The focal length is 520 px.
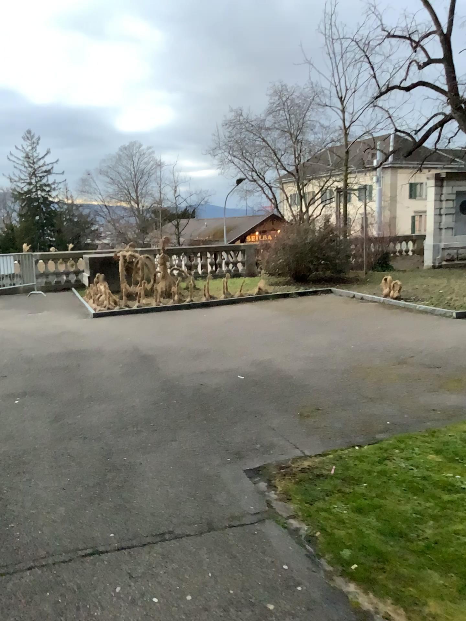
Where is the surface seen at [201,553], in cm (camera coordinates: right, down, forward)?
(-14, 115, 239)

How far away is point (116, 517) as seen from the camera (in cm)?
269

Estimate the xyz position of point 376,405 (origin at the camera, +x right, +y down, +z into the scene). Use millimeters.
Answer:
(1165, 820, 4176)

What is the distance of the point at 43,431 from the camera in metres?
3.80

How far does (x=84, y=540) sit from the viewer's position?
97.9 inches

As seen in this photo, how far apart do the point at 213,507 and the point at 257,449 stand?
0.76 m

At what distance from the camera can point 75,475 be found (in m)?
3.13

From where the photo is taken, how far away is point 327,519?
2.61 m

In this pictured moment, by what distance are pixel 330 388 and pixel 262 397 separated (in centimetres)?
65

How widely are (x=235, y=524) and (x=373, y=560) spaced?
2.28 ft

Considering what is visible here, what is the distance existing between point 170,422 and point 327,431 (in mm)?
1184

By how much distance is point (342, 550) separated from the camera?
2.36m

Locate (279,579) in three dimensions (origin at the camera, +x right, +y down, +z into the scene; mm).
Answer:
(201, 1180, 2207)

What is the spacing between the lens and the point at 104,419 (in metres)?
4.01

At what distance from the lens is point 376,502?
273 cm

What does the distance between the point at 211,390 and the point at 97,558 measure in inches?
93.9

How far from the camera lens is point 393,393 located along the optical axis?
4.43m
